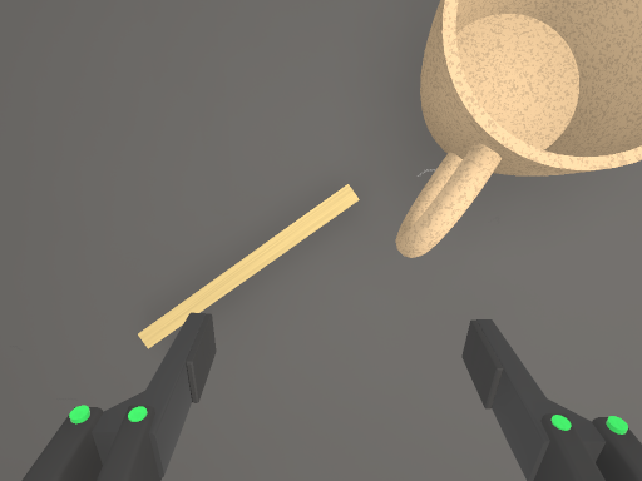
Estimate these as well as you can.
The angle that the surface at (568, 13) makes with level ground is 81°.
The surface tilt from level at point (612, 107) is 83°.
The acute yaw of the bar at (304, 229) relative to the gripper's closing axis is 37°.
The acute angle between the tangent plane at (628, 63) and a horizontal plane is 84°.
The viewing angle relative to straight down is 6°.
